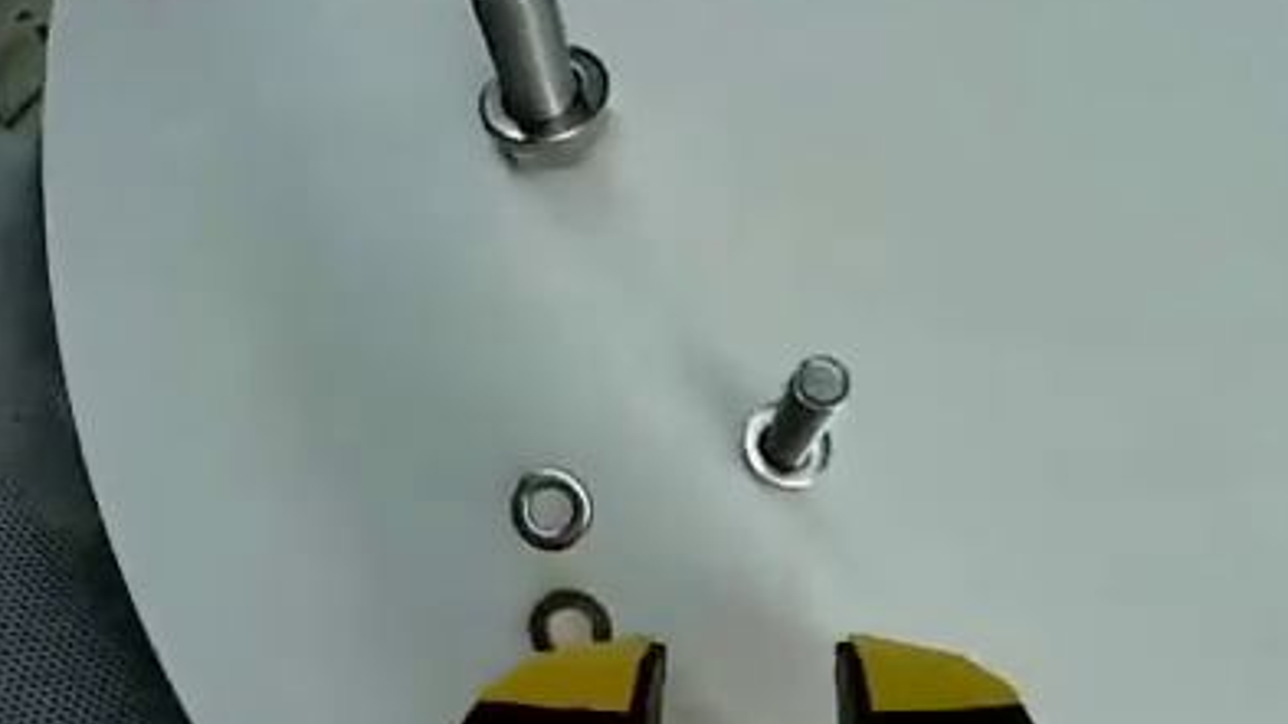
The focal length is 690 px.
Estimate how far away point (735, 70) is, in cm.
20.2
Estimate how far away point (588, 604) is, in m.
0.148
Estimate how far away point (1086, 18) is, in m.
0.220
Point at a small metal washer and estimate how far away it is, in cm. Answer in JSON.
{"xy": [548, 483], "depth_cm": 15.7}
